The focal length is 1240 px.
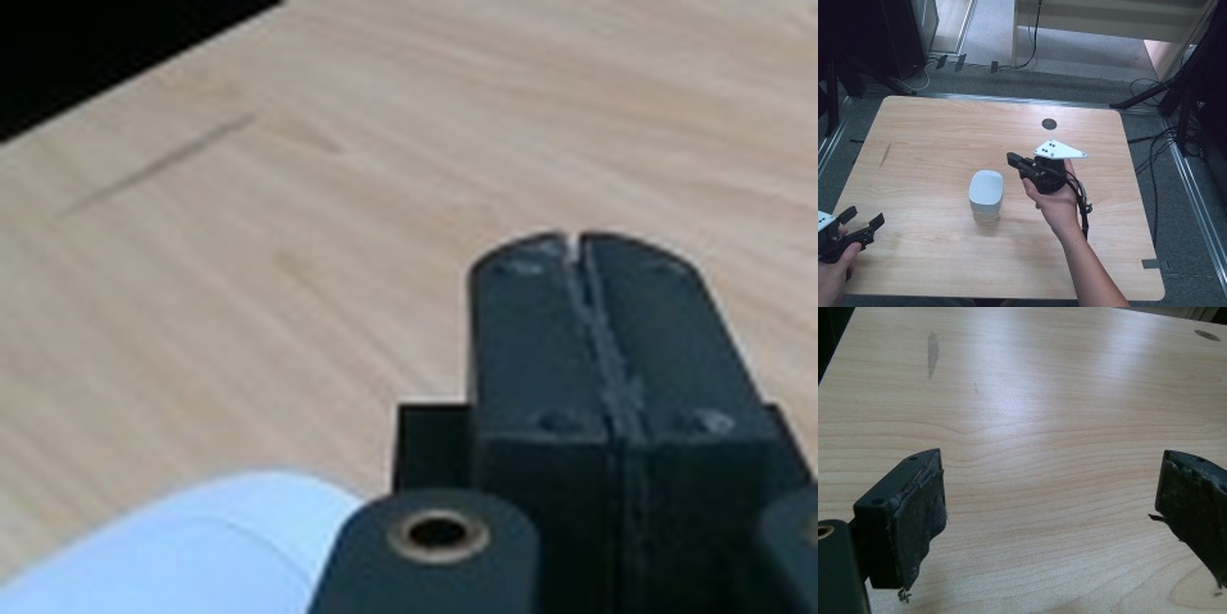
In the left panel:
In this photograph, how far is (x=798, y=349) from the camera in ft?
1.140

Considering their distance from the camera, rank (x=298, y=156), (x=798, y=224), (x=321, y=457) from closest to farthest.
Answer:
(x=321, y=457), (x=798, y=224), (x=298, y=156)

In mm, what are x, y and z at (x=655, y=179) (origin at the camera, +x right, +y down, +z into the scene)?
(86, -45, 425)

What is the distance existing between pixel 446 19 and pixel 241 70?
0.303ft

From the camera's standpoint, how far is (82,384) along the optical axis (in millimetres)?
397

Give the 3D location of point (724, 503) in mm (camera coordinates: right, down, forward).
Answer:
(20, 13, 79)

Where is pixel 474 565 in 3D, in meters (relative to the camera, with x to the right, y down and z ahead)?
(0.004, 0.015, 0.070)

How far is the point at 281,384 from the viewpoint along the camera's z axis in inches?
14.92

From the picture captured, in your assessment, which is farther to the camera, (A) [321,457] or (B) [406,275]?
(B) [406,275]

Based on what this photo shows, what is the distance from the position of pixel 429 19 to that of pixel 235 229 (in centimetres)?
15.9

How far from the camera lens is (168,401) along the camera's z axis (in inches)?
15.08

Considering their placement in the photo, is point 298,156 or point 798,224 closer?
point 798,224

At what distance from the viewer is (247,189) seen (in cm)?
46.5

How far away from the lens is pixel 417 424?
0.096 meters

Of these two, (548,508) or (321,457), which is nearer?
(548,508)

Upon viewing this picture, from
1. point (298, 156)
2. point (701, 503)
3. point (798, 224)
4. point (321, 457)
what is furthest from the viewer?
point (298, 156)

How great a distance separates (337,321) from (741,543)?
1.049 feet

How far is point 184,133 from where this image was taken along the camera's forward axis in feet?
1.660

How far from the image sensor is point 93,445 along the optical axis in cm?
37.3

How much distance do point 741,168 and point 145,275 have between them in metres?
0.210

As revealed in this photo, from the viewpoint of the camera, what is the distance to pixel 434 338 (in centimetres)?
38.1

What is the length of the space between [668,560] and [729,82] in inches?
16.13

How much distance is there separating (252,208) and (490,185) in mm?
88
